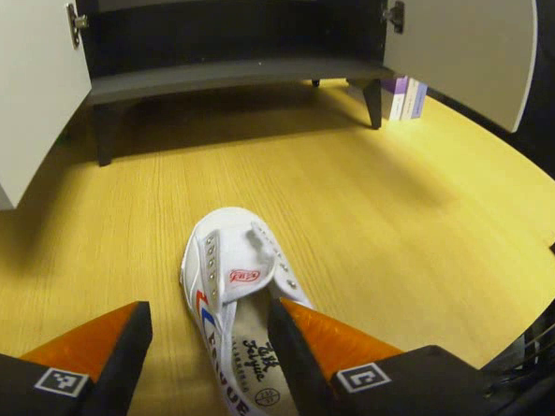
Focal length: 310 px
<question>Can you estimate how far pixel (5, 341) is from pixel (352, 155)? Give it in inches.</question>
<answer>20.4 in.</answer>
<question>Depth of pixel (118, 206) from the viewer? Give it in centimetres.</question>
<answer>33.1 cm.</answer>
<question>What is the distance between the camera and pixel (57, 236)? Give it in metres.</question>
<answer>0.279 m.</answer>
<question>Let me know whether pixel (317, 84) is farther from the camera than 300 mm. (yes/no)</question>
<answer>Yes.</answer>
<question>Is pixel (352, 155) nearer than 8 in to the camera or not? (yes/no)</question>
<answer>No.</answer>
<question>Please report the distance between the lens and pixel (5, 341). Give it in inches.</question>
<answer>6.7 in.</answer>
